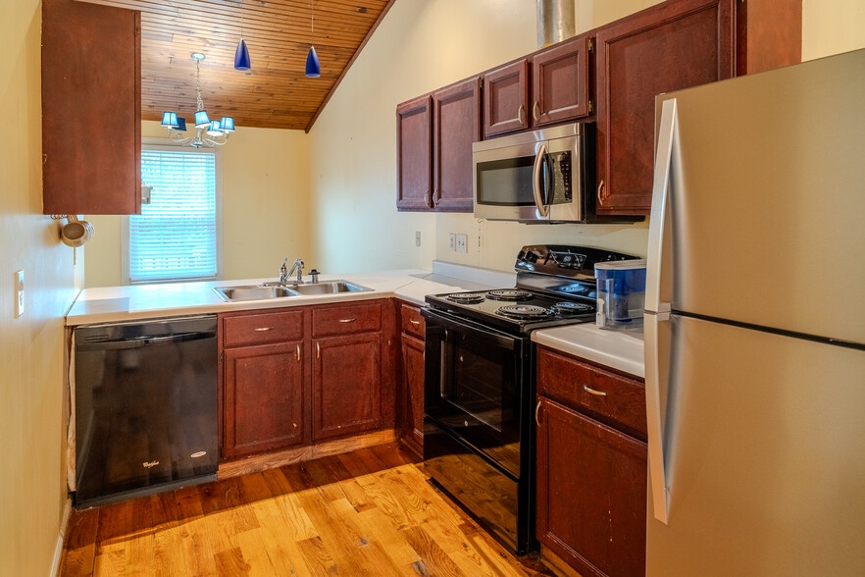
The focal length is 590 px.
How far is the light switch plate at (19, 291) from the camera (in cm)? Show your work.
Edges: (19, 270), (19, 317)
Actual span ≈ 12.0 cm
Span in the image = 317 - 270 = 47 px
Distance = focal length × actual span / span in the image = 590 × 12.0 / 47 = 150.6 cm
